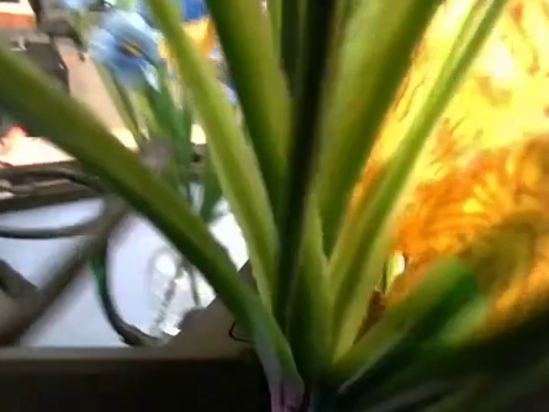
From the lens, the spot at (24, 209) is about 45.2cm away.
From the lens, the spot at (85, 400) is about 3.5cm away.
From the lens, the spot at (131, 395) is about 3.6cm away.
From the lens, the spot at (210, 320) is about 6.6cm away.
